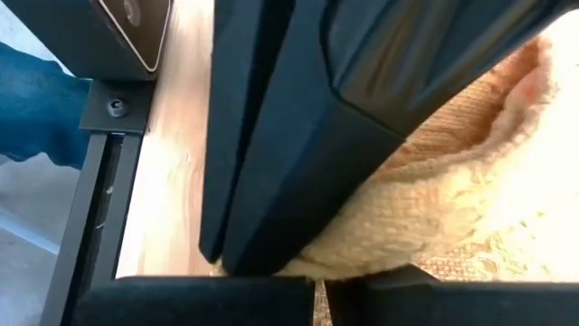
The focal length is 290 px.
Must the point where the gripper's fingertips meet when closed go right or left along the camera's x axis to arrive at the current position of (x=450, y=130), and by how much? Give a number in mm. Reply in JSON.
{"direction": "right", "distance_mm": 55}

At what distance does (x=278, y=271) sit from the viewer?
0.06 metres

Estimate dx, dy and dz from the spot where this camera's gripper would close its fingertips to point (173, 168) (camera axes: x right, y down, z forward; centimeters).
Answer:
(-5.6, -1.7, 0.4)

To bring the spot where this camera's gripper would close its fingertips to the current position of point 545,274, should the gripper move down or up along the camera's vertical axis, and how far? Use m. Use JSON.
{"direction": "down", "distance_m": 0.025}

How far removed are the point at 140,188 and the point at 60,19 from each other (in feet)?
0.19

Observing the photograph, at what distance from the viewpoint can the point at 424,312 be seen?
1.53 inches

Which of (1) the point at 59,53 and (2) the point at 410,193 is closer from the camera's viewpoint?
(2) the point at 410,193

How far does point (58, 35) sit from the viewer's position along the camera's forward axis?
0.284 ft

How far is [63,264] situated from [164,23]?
10.3 cm

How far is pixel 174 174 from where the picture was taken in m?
0.11

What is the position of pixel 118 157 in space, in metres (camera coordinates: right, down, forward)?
(-0.066, -0.003, 0.112)

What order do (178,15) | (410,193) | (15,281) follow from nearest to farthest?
1. (410,193)
2. (178,15)
3. (15,281)

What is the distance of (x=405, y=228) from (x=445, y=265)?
65mm

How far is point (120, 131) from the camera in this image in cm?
11.4

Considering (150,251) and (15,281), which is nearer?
(150,251)

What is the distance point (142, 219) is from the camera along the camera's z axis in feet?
0.35

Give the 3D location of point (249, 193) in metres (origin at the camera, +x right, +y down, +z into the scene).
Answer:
(-0.006, 0.005, 0.045)

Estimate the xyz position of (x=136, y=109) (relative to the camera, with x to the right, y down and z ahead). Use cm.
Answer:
(-6.2, -2.2, 11.6)

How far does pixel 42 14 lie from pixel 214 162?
76 mm

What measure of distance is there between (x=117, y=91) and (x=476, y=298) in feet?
0.43

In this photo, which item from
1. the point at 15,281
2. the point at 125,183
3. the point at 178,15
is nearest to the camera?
the point at 125,183

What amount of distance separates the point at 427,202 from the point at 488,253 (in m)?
0.08

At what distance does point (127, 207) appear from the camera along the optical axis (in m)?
0.11

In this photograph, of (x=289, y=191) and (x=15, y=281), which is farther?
(x=15, y=281)

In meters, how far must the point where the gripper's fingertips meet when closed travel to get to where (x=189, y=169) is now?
0.05

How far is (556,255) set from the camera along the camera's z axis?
118 mm

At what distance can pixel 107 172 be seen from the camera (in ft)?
0.36
